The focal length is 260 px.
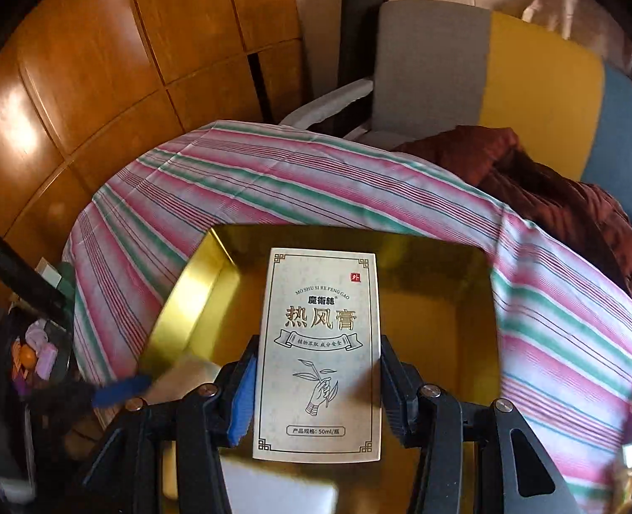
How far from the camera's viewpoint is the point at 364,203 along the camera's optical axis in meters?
0.322

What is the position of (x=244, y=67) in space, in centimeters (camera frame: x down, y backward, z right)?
(-79.0, -82.3, -29.1)

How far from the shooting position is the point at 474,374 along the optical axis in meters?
0.164

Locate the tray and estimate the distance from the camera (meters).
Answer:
[186, 299], 0.233 meters

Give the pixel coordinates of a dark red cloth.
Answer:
(548, 198)

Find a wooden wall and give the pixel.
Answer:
[89, 85]

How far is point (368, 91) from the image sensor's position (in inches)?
29.28

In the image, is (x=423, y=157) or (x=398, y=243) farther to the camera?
(x=423, y=157)

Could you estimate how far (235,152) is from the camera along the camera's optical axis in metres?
0.475

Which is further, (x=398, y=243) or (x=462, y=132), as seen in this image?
(x=462, y=132)

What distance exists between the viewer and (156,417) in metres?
0.060

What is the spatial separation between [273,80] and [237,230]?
1040mm

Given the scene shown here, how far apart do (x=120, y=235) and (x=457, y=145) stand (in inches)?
25.44

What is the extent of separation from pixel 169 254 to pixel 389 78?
33.16 inches

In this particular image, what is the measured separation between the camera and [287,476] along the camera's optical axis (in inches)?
5.26

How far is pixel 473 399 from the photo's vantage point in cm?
15.2

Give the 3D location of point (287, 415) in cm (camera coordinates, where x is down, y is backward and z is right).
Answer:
(6.2, -8.7, -1.1)

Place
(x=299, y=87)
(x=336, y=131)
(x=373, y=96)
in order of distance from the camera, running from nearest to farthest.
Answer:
1. (x=373, y=96)
2. (x=336, y=131)
3. (x=299, y=87)

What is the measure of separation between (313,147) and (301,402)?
0.425m

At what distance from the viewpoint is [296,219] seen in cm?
32.2
